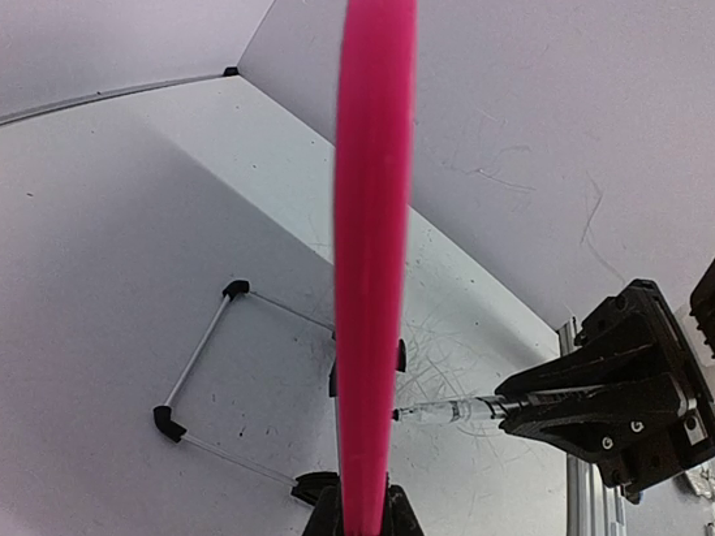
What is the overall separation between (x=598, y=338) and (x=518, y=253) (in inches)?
20.90

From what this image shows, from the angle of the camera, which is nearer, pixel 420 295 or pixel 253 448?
pixel 253 448

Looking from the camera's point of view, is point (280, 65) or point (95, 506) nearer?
point (95, 506)

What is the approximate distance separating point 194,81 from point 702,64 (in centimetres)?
77.4

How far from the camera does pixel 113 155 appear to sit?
1.291ft

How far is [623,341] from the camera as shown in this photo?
6.81 inches

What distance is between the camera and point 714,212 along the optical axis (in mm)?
535

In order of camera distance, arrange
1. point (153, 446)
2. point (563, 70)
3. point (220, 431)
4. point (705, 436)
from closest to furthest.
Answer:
point (705, 436), point (153, 446), point (220, 431), point (563, 70)

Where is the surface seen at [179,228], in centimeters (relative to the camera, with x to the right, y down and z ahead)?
(-16.2, -3.6, 38.1)

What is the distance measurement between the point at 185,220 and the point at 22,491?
0.276 m

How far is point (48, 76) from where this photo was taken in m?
0.374

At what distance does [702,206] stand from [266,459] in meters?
0.689

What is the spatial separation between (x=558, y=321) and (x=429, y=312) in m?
0.323

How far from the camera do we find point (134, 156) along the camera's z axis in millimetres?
412

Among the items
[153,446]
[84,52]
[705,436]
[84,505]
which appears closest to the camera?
[705,436]

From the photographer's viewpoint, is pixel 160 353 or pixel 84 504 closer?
pixel 84 504

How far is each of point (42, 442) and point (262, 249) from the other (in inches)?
10.77

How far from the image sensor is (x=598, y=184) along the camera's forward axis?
0.594 m

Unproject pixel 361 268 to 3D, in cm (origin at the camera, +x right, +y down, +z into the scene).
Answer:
(0.0, 0.0, 4.2)

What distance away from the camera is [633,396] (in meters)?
0.156

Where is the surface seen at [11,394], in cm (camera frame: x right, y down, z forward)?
(-20.7, 7.4, 20.2)

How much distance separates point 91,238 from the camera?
31.5 centimetres

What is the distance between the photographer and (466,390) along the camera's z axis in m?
0.452
